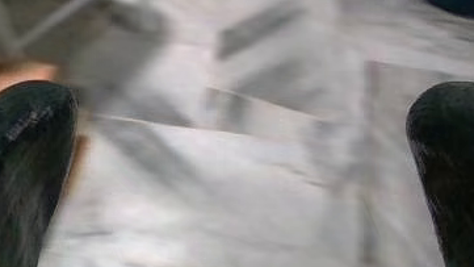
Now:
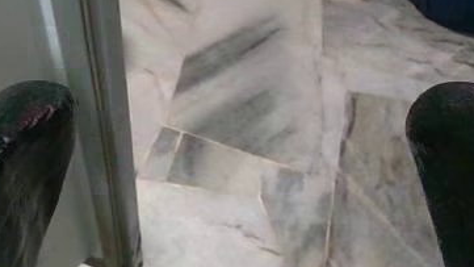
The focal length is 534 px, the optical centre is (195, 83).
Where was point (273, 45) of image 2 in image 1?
[297, 23]
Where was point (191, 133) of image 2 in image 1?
[234, 92]
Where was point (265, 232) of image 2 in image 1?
[309, 169]
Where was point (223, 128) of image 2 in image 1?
[261, 88]
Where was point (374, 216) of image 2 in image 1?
[398, 157]
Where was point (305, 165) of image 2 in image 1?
[335, 117]
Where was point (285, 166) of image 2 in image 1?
[319, 118]
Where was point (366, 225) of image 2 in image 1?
[393, 164]
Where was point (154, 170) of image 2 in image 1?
[204, 121]
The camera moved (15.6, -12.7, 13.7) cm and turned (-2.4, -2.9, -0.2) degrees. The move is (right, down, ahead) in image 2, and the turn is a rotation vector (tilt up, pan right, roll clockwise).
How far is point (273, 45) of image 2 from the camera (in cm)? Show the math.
Match in image 1: (297, 23)
Lens distortion: small
With the camera's turn undone = (297, 23) rotated by (2.4, 2.9, 0.2) degrees = (326, 0)
Parallax in x = 326 - 273 = 53 px
Pixels from centre = 326 - 195 = 131 px
Depth = (focal length · move right - pixels from centre · move ahead) / parallax = (534 · 15.6 - 131 · 13.7) / 53 = (8330.4 - 1794.7) / 53 = 6535.7 / 53 = 123.3 cm
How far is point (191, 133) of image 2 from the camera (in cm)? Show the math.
Match in image 1: (234, 92)
Lens distortion: small
With the camera's turn undone = (234, 92) rotated by (2.4, 2.9, 0.2) degrees = (261, 70)
Parallax in x = 261 - 191 = 70 px
Pixels from centre = 261 - 195 = 66 px
Depth = (focal length · move right - pixels from centre · move ahead) / parallax = (534 · 15.6 - 66 · 13.7) / 70 = (8330.4 - 904.2) / 70 = 7426.2 / 70 = 106.1 cm
